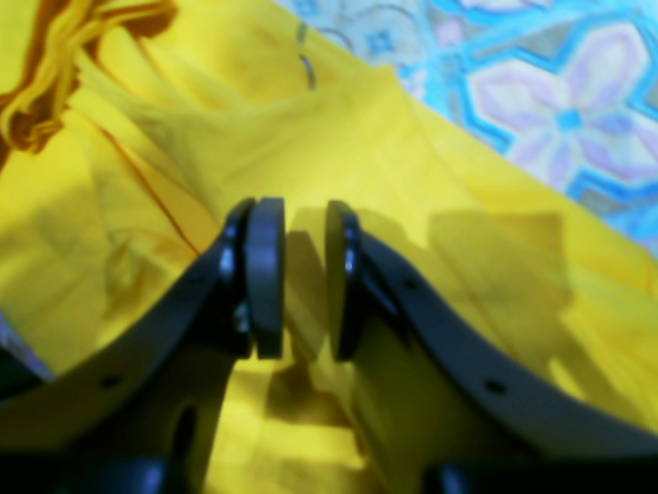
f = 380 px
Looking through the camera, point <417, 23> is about 17 centimetres away.
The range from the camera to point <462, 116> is 16 centimetres.
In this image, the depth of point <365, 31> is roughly 17 centimetres.
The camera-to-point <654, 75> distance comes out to 15 centimetres.
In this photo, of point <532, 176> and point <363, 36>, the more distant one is point <363, 36>.
